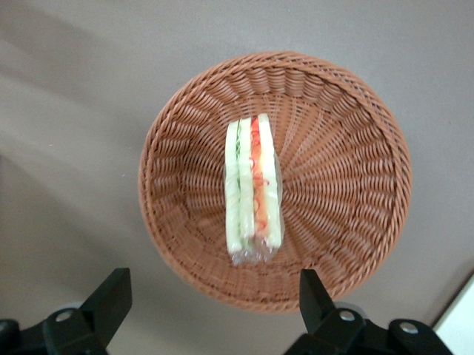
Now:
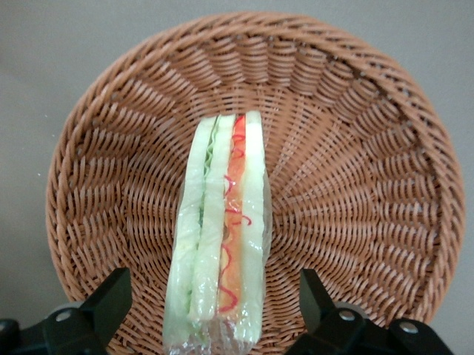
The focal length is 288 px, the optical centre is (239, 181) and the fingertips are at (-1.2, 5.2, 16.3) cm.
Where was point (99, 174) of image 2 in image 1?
[167, 168]
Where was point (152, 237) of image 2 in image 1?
[205, 207]
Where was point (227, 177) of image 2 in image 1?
[251, 158]
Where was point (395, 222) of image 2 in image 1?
[371, 176]
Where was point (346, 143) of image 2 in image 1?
[329, 125]
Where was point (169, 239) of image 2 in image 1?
[216, 207]
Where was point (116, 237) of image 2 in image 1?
[181, 210]
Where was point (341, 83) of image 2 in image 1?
[318, 88]
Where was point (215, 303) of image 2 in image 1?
[254, 227]
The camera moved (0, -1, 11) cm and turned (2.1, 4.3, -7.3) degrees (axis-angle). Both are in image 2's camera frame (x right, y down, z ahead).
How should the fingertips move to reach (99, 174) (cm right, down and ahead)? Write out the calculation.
Same point in image 1: (167, 168)
Lens distortion: small
With the camera's turn undone = (167, 168) rotated by (-2.1, -4.3, 7.3) degrees = (145, 168)
Shift in x = 145 - 99 = 46 px
Pixels from centre = 145 - 239 = -94 px
Depth = (focal length · move right - pixels from centre · move ahead) / shift = (288 · 0 - (-94) · 11) / 46 = (0 - (-1034)) / 46 = 1034 / 46 = 22.5 cm
Right of the camera = (x - centre x) · depth / focal length = (99 - 239) · 22.5 / 288 = -10.9 cm
Down from the camera = (y - centre y) · depth / focal length = (174 - 181) · 22.5 / 288 = -0.5 cm
Offset = (right, down, depth) - fingertips = (-10.9, -0.5, 22.5) - (-1.2, 5.2, 16.3) = (-9.7, -5.7, 6.2) cm
Between the fingers? no
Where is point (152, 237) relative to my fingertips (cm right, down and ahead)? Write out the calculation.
Same point in image 1: (205, 207)
Lens distortion: small
With the camera's turn undone = (205, 207) rotated by (-2.1, -4.3, 7.3) degrees = (179, 212)
Shift in x = 179 - 152 = 27 px
Pixels from centre = 179 - 239 = -60 px
Depth = (focal length · move right - pixels from centre · move ahead) / shift = (288 · 0 - (-60) · 11) / 27 = (0 - (-660)) / 27 = 660 / 27 = 24.4 cm
Right of the camera = (x - centre x) · depth / focal length = (152 - 239) · 24.4 / 288 = -7.4 cm
Down from the camera = (y - centre y) · depth / focal length = (237 - 181) · 24.4 / 288 = 4.7 cm
Offset = (right, down, depth) - fingertips = (-7.4, 4.7, 24.4) - (-1.2, 5.2, 16.3) = (-6.2, -0.5, 8.1) cm
Between the fingers? no
